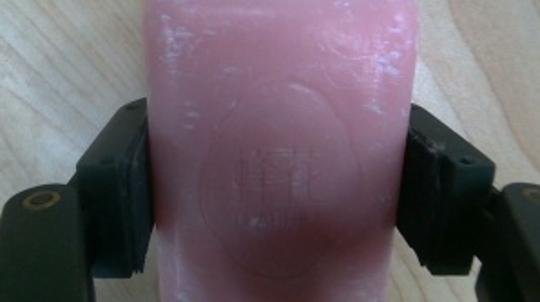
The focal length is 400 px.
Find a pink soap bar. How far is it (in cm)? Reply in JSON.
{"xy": [281, 55], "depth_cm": 6.3}
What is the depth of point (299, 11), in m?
0.062
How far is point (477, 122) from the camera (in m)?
0.113
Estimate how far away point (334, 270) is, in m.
0.075
